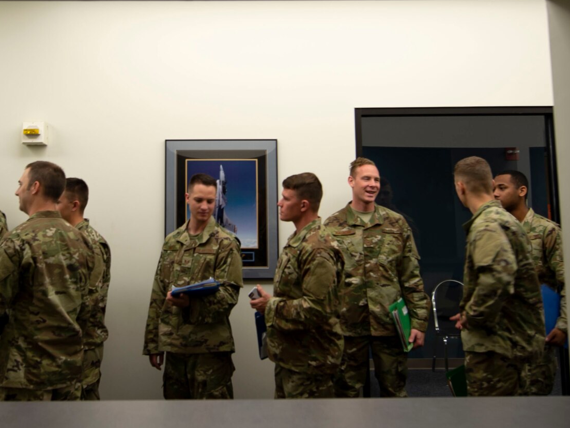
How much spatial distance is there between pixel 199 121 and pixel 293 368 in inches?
83.0

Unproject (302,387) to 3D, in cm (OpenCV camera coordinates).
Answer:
(9, 91, 289)

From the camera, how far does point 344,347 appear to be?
3.51 metres

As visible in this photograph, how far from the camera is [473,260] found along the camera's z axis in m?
2.91

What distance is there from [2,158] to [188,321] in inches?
76.0

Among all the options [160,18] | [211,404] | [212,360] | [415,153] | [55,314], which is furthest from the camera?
[415,153]

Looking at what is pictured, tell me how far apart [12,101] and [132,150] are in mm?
960

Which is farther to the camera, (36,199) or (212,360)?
(212,360)

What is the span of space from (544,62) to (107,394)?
4.13 meters

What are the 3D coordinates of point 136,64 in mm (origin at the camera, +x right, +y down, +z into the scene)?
(-1125, -1120, 4179)

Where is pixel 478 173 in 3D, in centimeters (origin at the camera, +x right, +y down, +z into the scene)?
(107, -22, 318)

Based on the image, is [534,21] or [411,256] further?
[534,21]

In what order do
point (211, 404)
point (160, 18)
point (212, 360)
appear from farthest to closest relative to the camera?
point (160, 18), point (212, 360), point (211, 404)

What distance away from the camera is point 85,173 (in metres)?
4.08

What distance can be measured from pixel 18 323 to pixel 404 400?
185cm

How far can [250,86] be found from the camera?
13.9 feet

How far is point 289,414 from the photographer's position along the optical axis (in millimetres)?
1587

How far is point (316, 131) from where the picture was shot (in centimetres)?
425

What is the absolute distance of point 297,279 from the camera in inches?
112

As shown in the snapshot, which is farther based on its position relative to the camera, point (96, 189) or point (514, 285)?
point (96, 189)

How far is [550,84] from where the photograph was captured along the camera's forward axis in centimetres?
459

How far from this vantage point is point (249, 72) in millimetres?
4246

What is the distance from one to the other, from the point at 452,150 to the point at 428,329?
5.47ft
